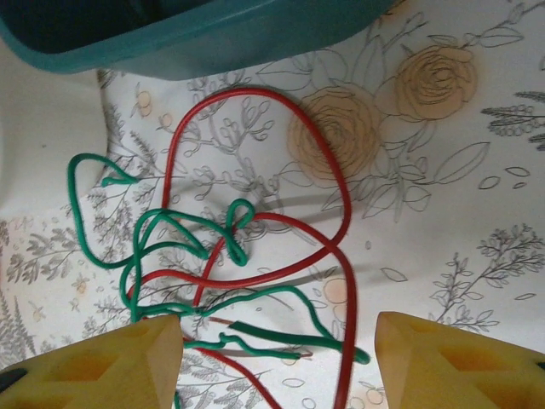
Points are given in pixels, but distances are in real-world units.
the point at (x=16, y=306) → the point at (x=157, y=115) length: 20.7 centimeters.
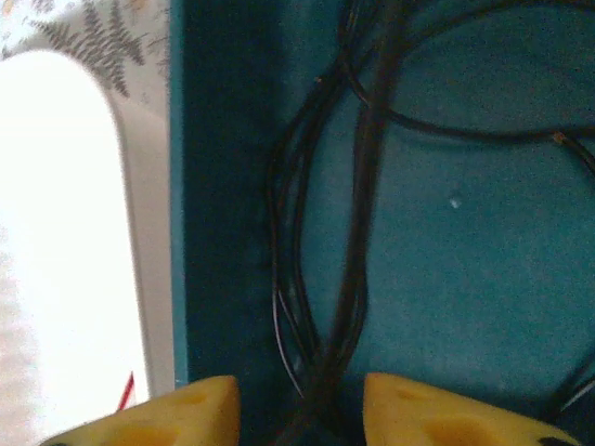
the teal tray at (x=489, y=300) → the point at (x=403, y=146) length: 6.7 centimeters.
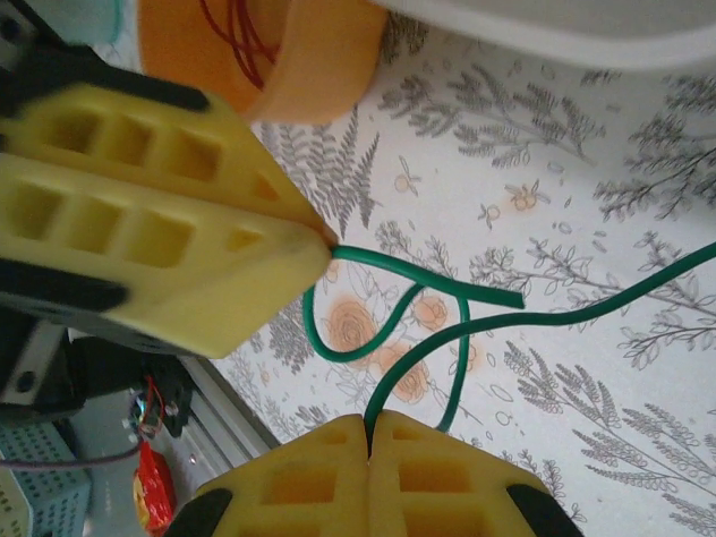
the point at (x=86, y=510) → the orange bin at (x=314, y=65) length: 80.6 centimeters.
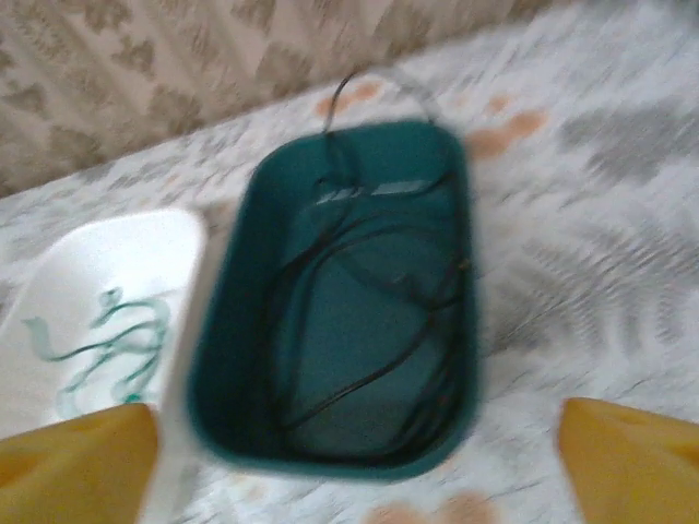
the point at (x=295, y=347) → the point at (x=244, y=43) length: 34.5 centimeters.
